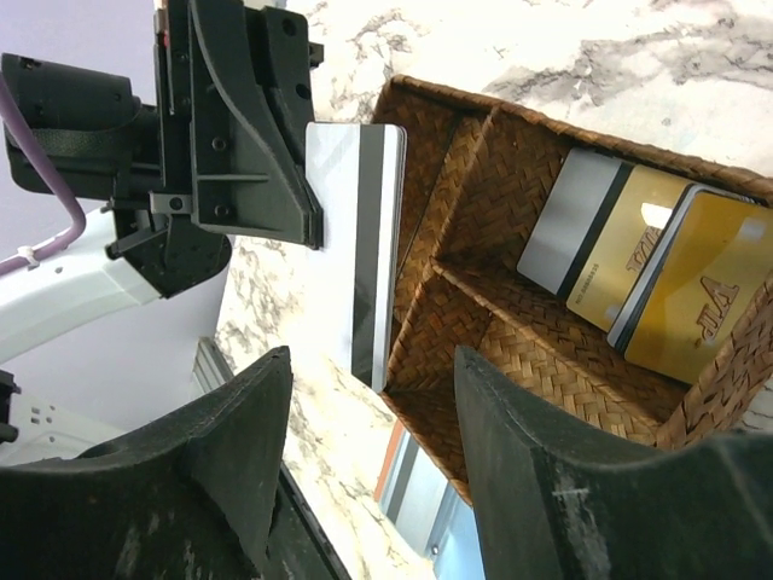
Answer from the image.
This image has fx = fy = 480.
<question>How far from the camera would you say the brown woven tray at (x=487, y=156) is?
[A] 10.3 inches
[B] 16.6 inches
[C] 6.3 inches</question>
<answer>A</answer>
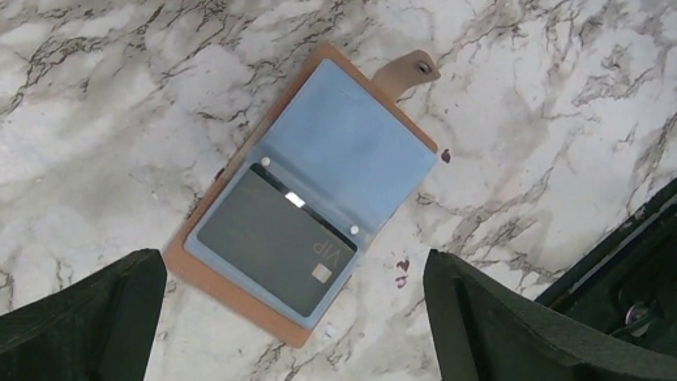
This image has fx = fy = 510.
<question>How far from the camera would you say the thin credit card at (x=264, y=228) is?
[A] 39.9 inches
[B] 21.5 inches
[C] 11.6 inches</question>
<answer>C</answer>
